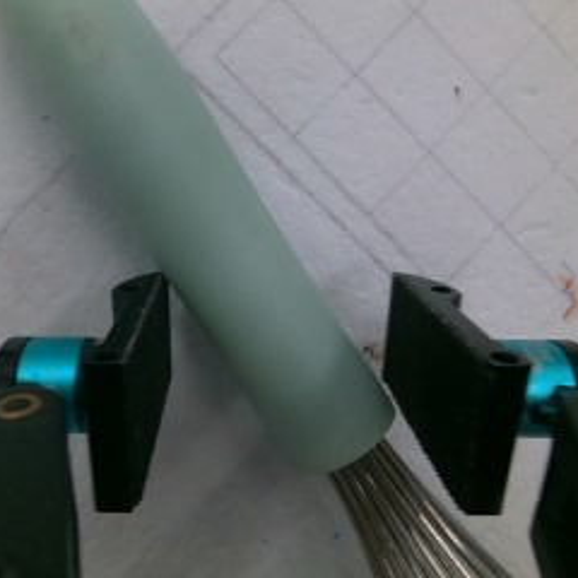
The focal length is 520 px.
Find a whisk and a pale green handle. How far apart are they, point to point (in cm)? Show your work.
Whisk: at (417, 545), depth ≈ 9.1 cm
Pale green handle: at (148, 138), depth ≈ 9.4 cm
Gap across the image ≈ 8.6 cm
Depth gap = 9.4 − 9.1 = 0.3 cm
Total distance = √(gap across the image² + depth gap²) = √(8.6² + 0.3²) = 8.6 cm
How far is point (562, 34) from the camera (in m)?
0.115
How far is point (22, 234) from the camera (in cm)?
10.5
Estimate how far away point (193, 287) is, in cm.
8.6
